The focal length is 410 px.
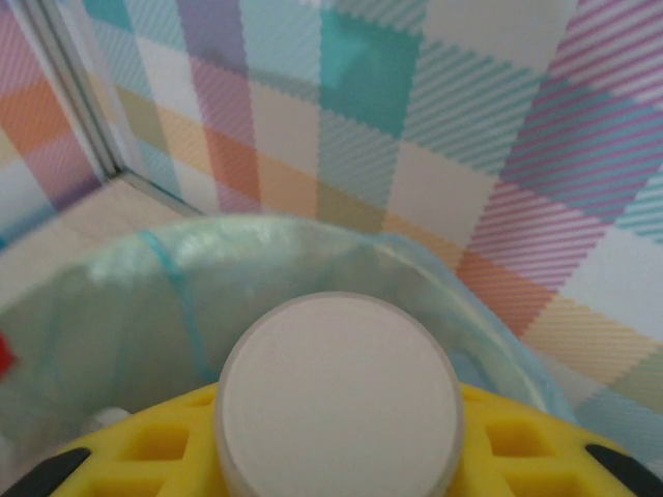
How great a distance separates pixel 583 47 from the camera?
23.9 cm

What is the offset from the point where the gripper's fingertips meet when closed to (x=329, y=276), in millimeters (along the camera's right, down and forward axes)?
(0, -20, 142)

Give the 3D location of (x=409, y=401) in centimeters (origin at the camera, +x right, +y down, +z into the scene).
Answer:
(1.3, 2.3, 6.3)

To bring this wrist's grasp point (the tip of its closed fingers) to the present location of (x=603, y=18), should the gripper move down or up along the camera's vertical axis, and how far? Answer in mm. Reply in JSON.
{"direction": "up", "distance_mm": 165}

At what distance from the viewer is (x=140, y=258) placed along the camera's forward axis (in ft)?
0.715

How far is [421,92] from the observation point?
1.039 feet

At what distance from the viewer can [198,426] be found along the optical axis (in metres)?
0.070

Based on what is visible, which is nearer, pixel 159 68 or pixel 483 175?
pixel 483 175

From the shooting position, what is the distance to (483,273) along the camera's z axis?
0.399 metres

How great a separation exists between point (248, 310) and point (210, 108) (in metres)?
0.317

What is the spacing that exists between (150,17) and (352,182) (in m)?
0.285

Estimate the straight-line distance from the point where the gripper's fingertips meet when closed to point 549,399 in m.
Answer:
0.108

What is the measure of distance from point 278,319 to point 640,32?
26.9cm

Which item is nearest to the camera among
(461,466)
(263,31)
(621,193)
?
(461,466)

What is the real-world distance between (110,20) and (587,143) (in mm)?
525

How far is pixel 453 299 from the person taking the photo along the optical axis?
0.634 ft

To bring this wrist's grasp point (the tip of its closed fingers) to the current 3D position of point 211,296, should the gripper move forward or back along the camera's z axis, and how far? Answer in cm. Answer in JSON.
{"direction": "forward", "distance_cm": 15.3}

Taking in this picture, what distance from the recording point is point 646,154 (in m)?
0.256

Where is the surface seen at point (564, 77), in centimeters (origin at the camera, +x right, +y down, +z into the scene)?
(15.0, -10.9, 25.5)

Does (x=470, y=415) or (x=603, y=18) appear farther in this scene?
(x=603, y=18)

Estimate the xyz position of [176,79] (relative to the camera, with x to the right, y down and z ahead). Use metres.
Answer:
(-0.179, -0.204, 0.482)

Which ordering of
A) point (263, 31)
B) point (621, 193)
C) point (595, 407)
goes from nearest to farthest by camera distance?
point (621, 193) < point (263, 31) < point (595, 407)

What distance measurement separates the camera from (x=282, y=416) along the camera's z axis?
6.0 centimetres

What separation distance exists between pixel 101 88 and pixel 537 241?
24.36 inches

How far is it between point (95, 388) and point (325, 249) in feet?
0.520

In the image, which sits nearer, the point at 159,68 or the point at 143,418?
the point at 143,418

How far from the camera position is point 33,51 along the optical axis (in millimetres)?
554
